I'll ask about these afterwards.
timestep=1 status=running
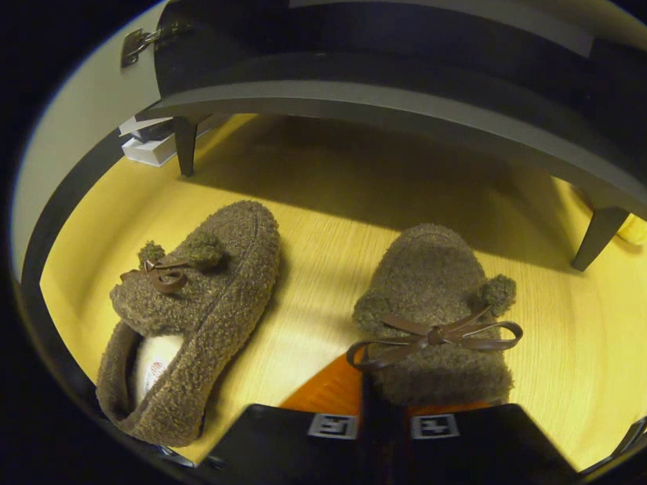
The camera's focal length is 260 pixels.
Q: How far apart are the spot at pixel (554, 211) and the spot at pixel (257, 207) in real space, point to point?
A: 33.1cm
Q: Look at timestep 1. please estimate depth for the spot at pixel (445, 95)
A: 12.9cm
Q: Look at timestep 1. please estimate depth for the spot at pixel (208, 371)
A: 11.1cm
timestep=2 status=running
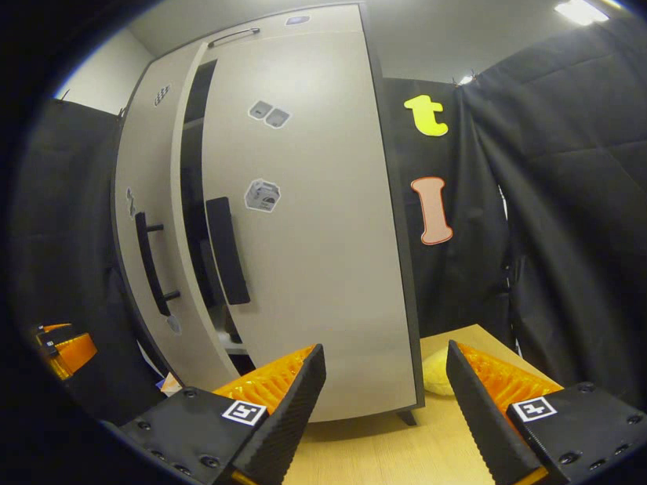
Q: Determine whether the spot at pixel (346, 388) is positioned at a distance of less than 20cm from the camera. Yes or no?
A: no
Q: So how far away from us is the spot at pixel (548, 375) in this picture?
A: 55.1cm
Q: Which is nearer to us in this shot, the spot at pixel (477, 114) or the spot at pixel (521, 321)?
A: the spot at pixel (521, 321)
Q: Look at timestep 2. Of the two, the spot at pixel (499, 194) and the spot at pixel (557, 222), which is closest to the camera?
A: the spot at pixel (557, 222)
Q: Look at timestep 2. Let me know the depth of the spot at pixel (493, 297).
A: 90.9cm
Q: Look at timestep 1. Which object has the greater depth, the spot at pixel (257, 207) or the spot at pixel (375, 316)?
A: the spot at pixel (257, 207)
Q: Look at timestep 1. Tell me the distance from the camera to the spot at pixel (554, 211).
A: 21.0cm
